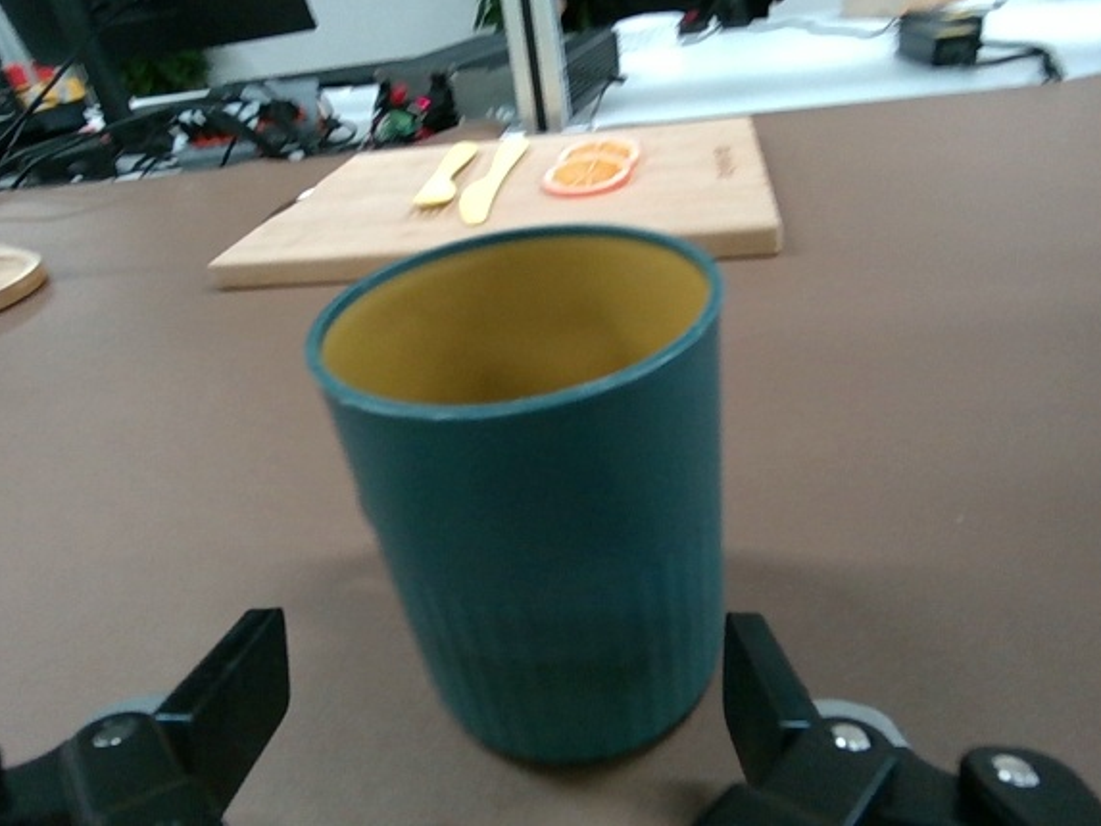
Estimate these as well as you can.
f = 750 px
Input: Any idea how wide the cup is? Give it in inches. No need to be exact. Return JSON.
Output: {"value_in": 3}
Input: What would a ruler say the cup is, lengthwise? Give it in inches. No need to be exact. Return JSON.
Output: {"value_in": 5}
